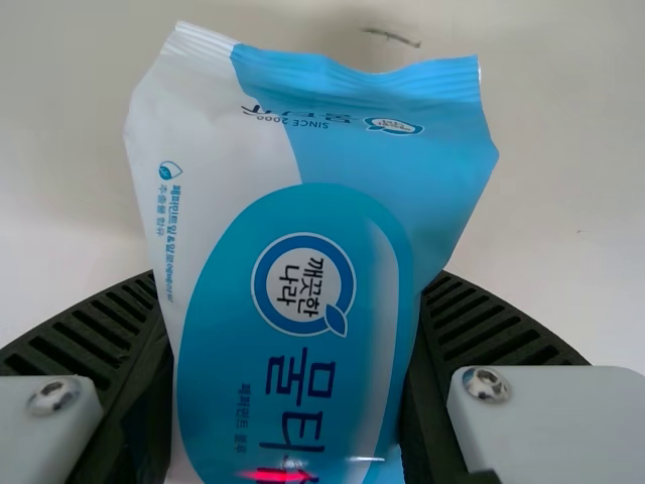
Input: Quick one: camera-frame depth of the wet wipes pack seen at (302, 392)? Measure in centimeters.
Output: 8.0 cm
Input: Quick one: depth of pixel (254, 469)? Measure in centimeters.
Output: 8.1 cm
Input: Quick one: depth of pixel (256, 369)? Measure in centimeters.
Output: 7.9 cm
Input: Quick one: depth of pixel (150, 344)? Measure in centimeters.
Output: 8.4 cm
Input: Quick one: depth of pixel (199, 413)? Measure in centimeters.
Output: 8.1 cm
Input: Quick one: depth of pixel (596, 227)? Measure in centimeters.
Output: 15.9 cm
